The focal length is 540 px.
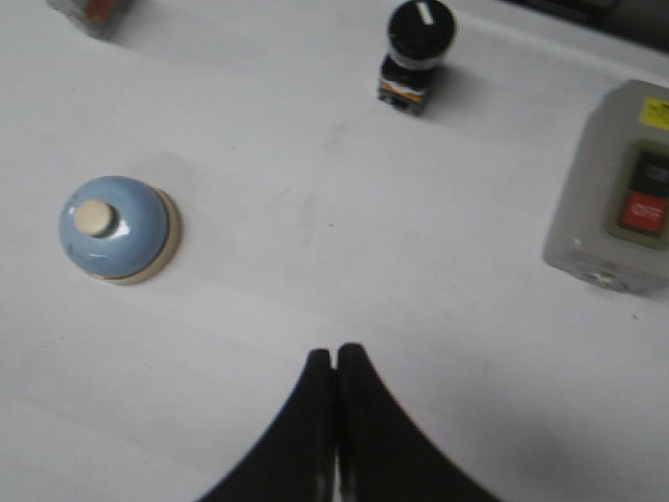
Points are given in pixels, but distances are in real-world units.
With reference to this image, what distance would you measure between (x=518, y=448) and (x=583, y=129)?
7.61 inches

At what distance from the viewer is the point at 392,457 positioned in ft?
0.242

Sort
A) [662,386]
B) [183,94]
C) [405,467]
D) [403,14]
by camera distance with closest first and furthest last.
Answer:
[405,467] → [403,14] → [662,386] → [183,94]

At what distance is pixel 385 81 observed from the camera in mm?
303

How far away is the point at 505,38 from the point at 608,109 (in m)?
0.089

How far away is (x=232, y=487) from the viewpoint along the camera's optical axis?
0.221ft

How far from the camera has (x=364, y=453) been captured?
0.075 m

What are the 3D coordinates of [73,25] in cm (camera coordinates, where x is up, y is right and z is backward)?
(14.7, -17.1, -35.2)

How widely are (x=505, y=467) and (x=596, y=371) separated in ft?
0.246

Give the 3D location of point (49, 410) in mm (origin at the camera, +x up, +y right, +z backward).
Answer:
(-92, -164, -313)

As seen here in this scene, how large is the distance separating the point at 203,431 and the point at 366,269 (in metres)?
0.132

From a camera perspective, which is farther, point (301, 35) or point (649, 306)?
point (301, 35)

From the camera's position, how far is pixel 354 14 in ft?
1.145

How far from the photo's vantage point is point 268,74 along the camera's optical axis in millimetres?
344

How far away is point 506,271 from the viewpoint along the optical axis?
32.1 centimetres

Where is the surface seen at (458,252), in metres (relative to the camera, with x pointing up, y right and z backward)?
(-0.001, 0.074, -0.323)

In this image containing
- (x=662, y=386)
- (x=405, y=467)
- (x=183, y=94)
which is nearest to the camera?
(x=405, y=467)

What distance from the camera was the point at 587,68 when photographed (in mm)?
338

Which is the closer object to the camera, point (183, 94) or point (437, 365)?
point (437, 365)

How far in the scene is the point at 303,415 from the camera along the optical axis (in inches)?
3.36

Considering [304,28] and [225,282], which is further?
[304,28]

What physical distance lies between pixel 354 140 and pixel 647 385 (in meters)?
0.221

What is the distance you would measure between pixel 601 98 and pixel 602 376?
168 mm
